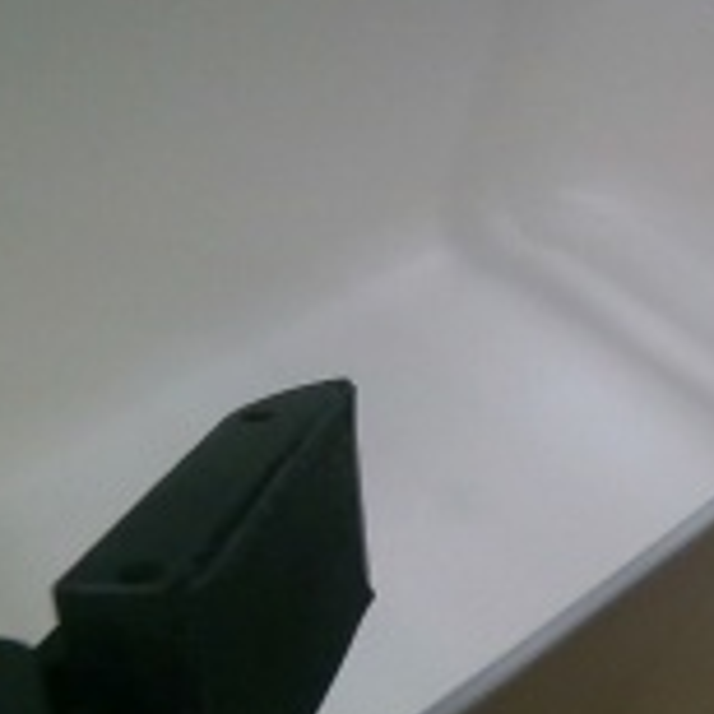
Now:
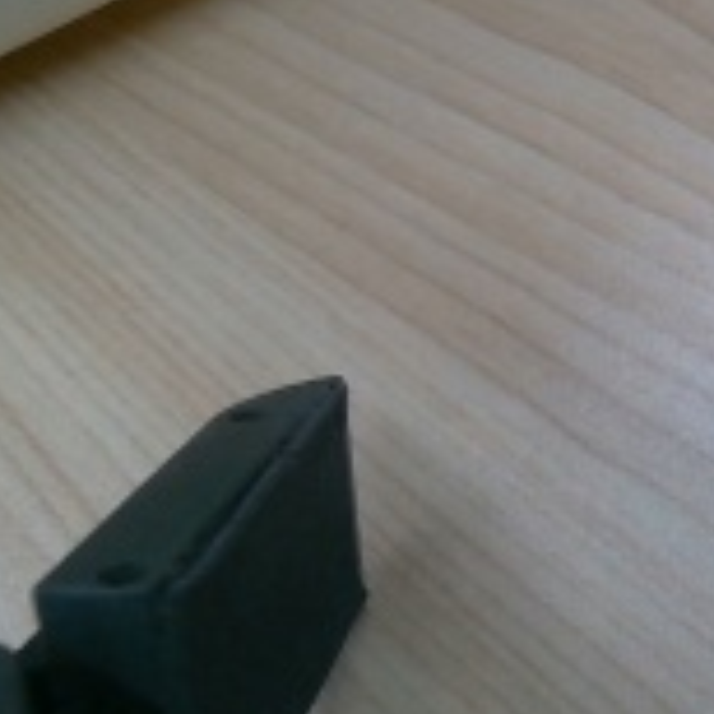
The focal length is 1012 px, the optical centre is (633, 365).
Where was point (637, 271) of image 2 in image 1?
out of view
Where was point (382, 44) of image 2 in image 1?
out of view
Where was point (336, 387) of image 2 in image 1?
on the gripper
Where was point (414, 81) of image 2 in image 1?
out of view
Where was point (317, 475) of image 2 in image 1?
on the gripper
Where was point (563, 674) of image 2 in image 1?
out of view
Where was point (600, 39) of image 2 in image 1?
out of view
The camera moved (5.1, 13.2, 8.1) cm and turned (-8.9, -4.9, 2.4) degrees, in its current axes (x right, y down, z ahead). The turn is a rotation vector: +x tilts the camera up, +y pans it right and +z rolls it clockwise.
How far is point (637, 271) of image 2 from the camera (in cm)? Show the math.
Same point in image 1: out of view, so can't triangulate
Depth: about 12.4 cm
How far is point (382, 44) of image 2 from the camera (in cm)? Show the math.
Same point in image 1: out of view, so can't triangulate
Depth: about 14.2 cm
